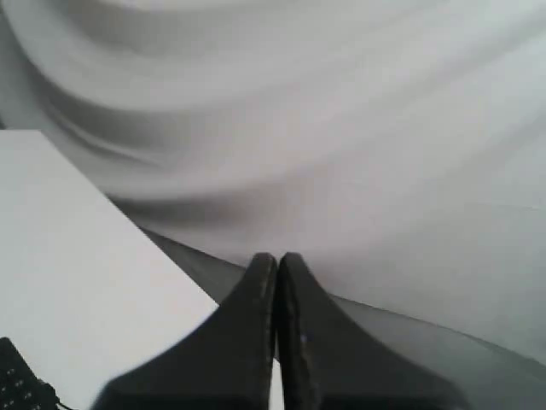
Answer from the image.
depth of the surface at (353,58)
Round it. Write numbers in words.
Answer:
seventy-nine centimetres
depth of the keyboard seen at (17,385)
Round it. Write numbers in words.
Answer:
forty-seven centimetres
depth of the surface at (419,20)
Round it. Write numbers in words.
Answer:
seventy-three centimetres
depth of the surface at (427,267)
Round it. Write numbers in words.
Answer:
seventy-six centimetres
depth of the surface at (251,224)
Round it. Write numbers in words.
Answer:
ninety-five centimetres
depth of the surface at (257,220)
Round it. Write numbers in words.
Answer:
ninety-four centimetres
